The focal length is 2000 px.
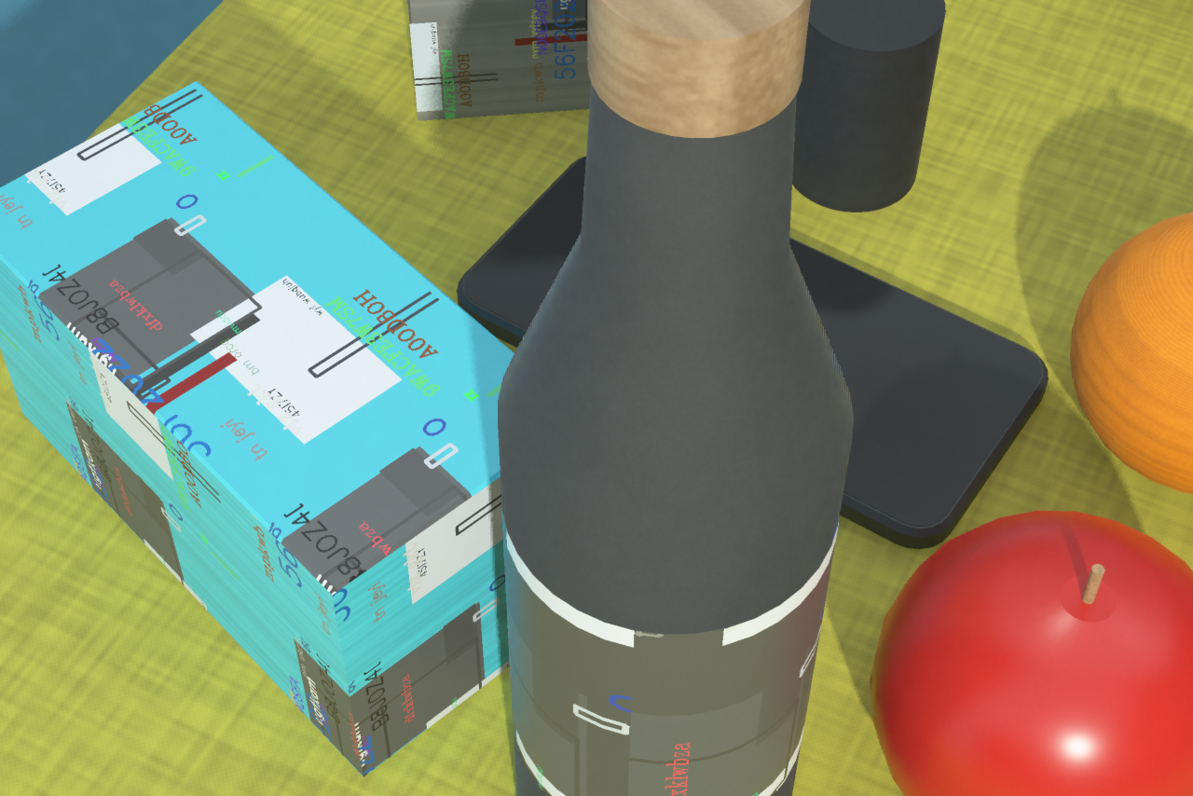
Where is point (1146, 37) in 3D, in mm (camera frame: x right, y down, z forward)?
(168, -110, 608)

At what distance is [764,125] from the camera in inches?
10.71

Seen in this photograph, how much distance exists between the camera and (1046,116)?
586 millimetres

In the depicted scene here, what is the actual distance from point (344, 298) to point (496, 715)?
0.333ft

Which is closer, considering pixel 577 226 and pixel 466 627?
pixel 466 627

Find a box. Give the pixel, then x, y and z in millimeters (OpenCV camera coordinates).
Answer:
[268, 411], at (-68, 3, 418)

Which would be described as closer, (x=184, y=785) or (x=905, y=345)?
(x=184, y=785)

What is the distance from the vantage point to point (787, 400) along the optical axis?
1.018ft

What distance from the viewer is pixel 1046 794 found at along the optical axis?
387 mm

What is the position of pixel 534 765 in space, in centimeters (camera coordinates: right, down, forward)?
(-1.2, 7.3, 39.7)

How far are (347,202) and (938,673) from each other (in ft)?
0.791

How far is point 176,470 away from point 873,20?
0.220 metres

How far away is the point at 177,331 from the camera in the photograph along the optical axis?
432 mm

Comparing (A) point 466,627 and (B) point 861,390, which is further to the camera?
(B) point 861,390

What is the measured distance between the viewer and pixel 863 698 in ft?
1.510

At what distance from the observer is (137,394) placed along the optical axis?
42.1cm

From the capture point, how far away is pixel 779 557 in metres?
0.327

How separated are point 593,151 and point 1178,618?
0.583 ft
